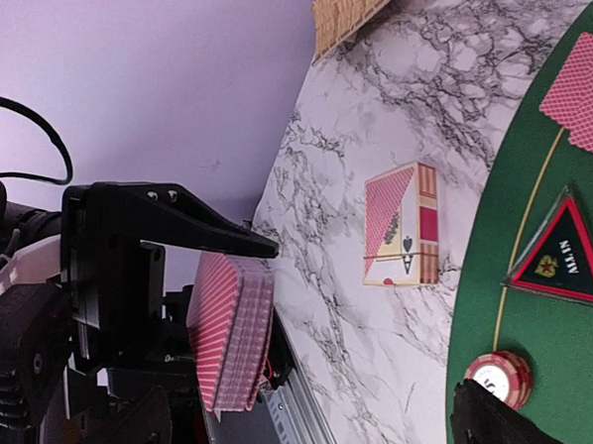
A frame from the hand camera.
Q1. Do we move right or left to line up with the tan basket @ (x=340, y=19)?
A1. Right.

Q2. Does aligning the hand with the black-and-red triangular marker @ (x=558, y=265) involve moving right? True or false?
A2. True.

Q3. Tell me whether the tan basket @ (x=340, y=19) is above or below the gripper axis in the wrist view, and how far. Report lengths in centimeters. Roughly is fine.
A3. Up: 17 centimetres.

